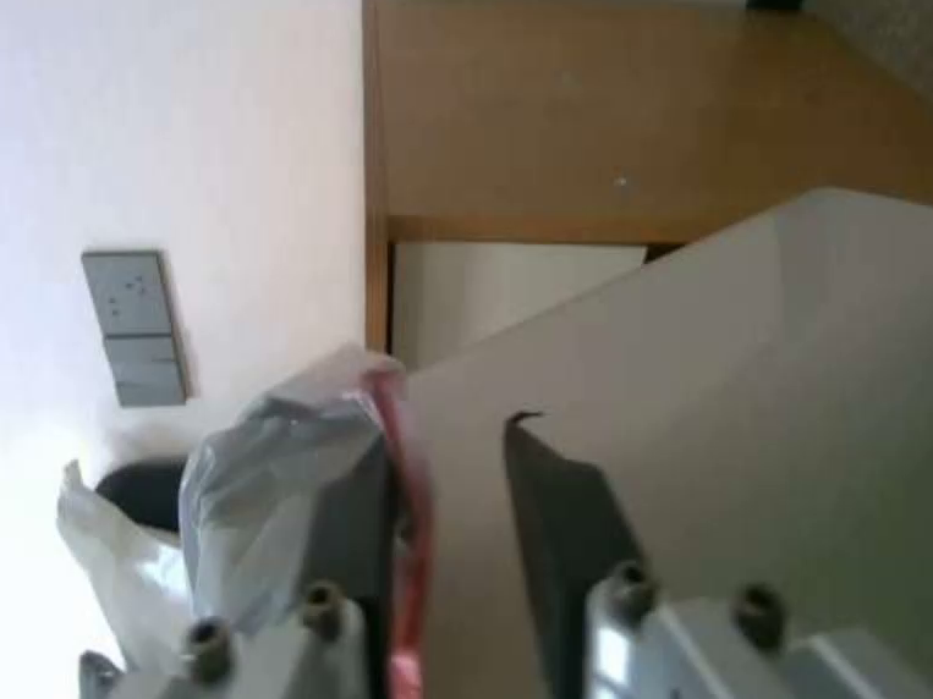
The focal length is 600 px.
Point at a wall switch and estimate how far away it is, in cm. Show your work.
Location: (126, 286)
Opposite edges: (93, 299), (163, 287)
Size in the image = √((163 - 93)² + (299 - 287)²) = 71 px
True size ≈ 8.6 cm
Distance = focal length × true size / size in the image = 600 × 8.6 / 71 = 72.7 cm
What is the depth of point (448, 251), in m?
0.34
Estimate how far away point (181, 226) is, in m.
0.69
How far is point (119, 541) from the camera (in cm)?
81.3
